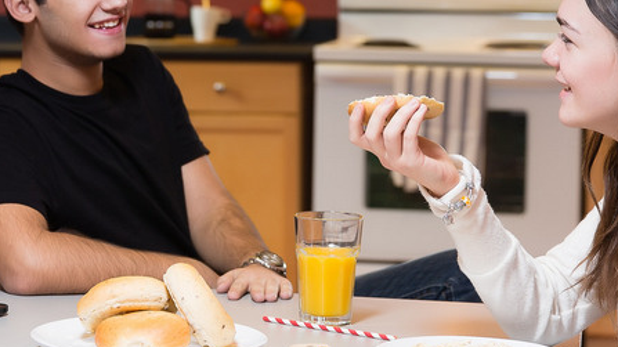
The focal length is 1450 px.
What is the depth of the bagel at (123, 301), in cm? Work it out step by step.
Edges: (77, 314), (165, 285)
Physical size ≈ 9.8 cm
Apparent size = √((165 - 77)² + (314 - 285)²) = 93 px
Depth = focal length · physical size / apparent size = 1450 · 9.8 / 93 = 152.8 cm
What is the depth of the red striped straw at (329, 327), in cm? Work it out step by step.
Edges: (262, 318), (394, 337)
Physical size ≈ 15.6 cm
Apparent size = √((394 - 262)² + (337 - 318)²) = 133 px
Depth = focal length · physical size / apparent size = 1450 · 15.6 / 133 = 170.1 cm
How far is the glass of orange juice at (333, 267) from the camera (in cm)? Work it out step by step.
Edges: (328, 211), (328, 323)
Physical size ≈ 13.1 cm
Apparent size = 323 - 211 = 112 px
Depth = focal length · physical size / apparent size = 1450 · 13.1 / 112 = 169.6 cm
